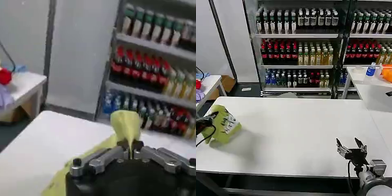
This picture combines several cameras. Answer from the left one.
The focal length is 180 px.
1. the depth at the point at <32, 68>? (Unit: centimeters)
199.9 centimeters
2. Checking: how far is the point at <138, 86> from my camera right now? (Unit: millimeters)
1344 millimeters
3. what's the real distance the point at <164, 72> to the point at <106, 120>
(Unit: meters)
0.600 meters
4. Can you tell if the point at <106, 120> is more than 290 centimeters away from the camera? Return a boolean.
false
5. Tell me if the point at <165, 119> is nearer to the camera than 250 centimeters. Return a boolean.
true
